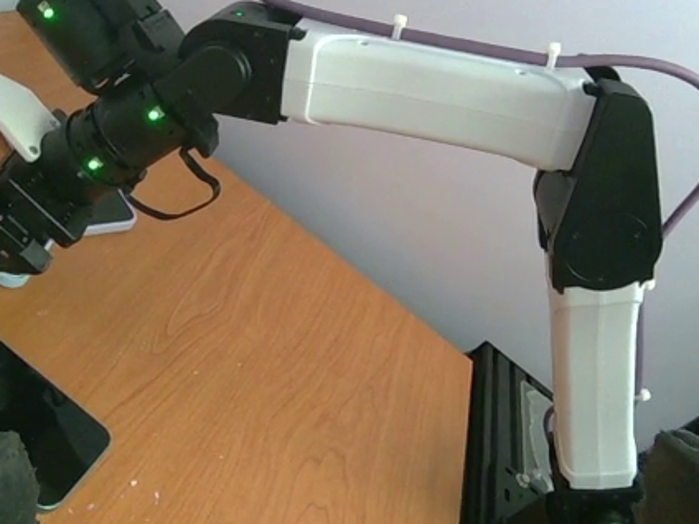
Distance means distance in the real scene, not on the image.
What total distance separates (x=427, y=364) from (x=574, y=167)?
0.42 meters

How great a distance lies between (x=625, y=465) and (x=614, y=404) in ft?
0.21

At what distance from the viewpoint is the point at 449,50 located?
37.4 centimetres

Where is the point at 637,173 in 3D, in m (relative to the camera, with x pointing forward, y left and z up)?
(0.376, -0.166, 0.051)

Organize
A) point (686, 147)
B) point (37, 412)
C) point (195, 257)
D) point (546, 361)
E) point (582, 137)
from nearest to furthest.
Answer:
point (582, 137) < point (37, 412) < point (195, 257) < point (686, 147) < point (546, 361)

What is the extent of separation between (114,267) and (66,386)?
134mm

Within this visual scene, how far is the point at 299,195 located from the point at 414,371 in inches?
10.86

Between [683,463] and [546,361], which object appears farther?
[546,361]

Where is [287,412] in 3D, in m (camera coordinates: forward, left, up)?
(0.565, 0.054, -0.131)

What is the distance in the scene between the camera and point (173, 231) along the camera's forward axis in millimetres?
638

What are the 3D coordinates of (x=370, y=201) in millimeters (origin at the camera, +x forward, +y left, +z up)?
(831, -26, 78)

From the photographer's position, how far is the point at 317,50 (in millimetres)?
361

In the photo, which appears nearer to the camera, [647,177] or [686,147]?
[647,177]

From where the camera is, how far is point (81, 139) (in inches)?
15.94

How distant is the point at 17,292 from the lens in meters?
0.47

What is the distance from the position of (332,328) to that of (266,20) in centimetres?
39.1

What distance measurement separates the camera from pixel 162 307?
1.826 feet

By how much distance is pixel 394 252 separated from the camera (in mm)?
856

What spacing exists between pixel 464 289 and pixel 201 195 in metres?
0.36

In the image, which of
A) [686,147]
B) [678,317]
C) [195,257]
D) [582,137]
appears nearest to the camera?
[582,137]

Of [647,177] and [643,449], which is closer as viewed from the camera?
[647,177]

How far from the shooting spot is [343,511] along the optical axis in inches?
20.84

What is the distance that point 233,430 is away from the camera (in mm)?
515
